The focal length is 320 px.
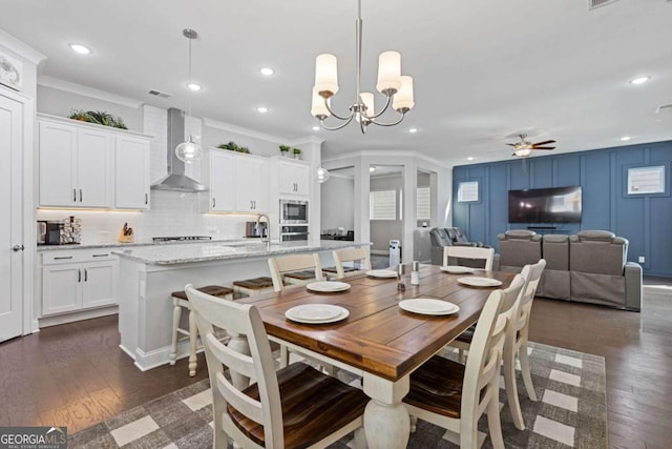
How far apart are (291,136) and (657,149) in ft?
25.1

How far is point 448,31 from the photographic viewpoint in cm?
276

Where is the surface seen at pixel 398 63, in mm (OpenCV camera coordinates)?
(400, -1029, 2027)

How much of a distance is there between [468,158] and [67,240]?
8.26 meters

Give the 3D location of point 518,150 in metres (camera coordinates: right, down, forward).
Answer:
(3.48, -1.40, 6.04)

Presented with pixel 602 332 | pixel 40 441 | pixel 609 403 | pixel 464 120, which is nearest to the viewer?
pixel 40 441

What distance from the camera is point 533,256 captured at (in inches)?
194

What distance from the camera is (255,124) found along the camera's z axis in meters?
5.43

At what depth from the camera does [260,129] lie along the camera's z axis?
5734mm

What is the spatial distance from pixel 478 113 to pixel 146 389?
17.2 ft

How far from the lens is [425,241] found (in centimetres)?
823

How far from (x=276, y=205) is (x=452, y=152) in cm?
454

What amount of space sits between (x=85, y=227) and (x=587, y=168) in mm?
9842

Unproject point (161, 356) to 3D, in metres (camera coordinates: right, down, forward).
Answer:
(-1.42, 1.07, 2.56)

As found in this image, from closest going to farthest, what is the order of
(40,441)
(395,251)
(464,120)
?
1. (40,441)
2. (464,120)
3. (395,251)

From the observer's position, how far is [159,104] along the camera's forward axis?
4531 millimetres

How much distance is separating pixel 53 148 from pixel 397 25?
3.94m

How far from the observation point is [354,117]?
7.82ft

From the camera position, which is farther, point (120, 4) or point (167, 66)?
point (167, 66)

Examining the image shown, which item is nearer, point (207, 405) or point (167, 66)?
point (207, 405)

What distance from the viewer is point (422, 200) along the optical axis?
32.2 ft

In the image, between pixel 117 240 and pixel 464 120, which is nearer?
pixel 117 240

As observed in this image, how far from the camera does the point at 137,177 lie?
4.30 meters
